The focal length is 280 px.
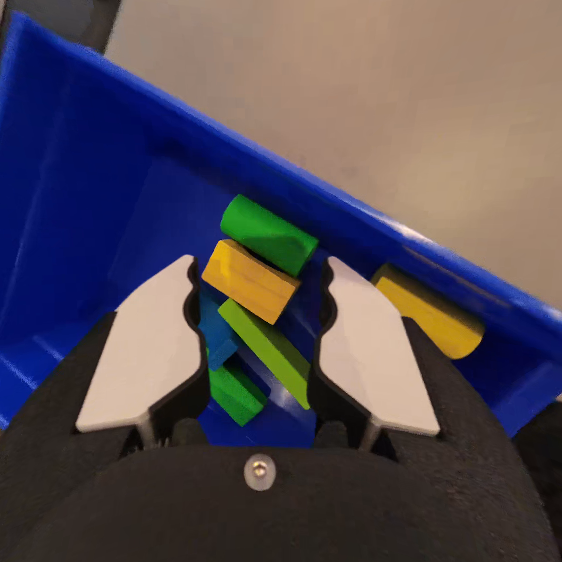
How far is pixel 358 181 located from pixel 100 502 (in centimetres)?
19.4

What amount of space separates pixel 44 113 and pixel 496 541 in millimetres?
226

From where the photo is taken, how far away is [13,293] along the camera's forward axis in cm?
17.9

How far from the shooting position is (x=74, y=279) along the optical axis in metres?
0.217

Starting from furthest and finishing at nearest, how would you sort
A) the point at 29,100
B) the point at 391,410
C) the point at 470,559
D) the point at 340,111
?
1. the point at 340,111
2. the point at 29,100
3. the point at 391,410
4. the point at 470,559

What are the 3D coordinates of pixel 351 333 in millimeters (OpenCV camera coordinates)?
(21, 16, 86)

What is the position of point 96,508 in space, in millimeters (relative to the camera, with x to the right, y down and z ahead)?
(-29, 36, 43)

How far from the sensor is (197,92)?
202 millimetres

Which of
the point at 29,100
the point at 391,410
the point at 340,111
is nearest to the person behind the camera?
the point at 391,410

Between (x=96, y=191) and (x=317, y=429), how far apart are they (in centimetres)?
24.3

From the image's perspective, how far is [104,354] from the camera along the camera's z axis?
73mm

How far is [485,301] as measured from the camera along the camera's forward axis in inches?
4.57

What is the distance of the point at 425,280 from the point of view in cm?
15.4

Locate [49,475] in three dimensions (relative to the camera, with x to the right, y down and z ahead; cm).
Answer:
(-4.3, 3.6, 4.9)

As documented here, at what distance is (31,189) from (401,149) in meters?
0.226

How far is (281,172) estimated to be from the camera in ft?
0.332

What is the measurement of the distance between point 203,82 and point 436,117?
160mm

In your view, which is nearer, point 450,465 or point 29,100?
point 450,465

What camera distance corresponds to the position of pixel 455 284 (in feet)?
0.392

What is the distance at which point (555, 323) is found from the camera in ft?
0.294

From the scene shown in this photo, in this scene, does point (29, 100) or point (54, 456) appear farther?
point (29, 100)

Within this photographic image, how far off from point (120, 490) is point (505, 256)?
0.214m

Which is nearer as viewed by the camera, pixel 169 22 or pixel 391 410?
pixel 391 410
